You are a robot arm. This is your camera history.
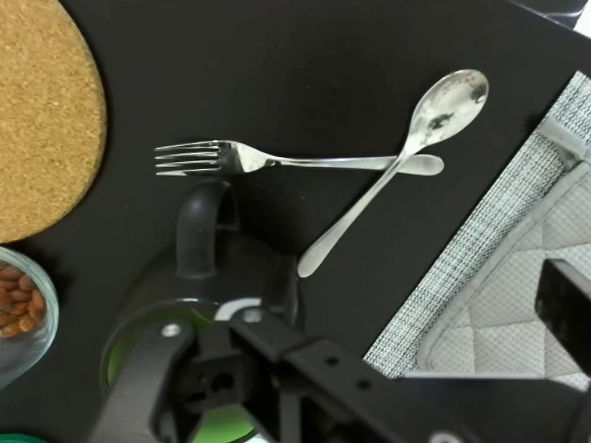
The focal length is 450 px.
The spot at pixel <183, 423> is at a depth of 10.2 centimetres.
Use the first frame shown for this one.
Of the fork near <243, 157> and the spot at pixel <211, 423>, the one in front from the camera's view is the spot at pixel <211, 423>.
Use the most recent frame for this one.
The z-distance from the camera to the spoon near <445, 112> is 26.6 centimetres.
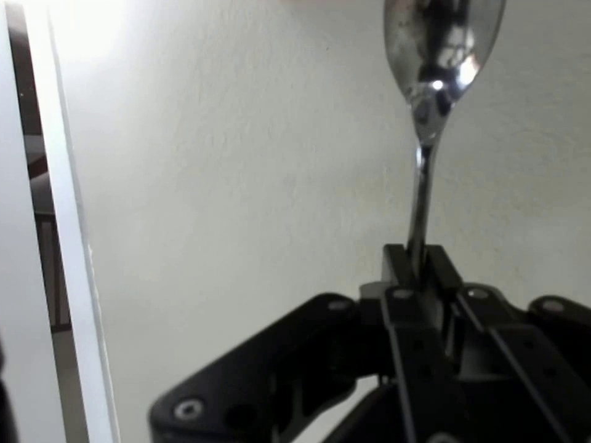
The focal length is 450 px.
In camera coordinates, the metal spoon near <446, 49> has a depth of 14.9 centimetres.
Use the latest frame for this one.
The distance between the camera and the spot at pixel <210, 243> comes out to 46.1 centimetres.
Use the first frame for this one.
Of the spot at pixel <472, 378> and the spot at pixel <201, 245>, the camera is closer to the spot at pixel <472, 378>.
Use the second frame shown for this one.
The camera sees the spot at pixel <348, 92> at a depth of 37.9 centimetres.
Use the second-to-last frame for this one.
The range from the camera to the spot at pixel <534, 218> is 29.1 centimetres.
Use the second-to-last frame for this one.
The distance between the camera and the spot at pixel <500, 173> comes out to 29.1 centimetres.
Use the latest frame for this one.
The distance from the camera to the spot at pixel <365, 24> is 37.1 centimetres.
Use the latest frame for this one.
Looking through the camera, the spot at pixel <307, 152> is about 40.1 centimetres away.
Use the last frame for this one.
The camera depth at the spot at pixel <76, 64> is 56.3 centimetres.
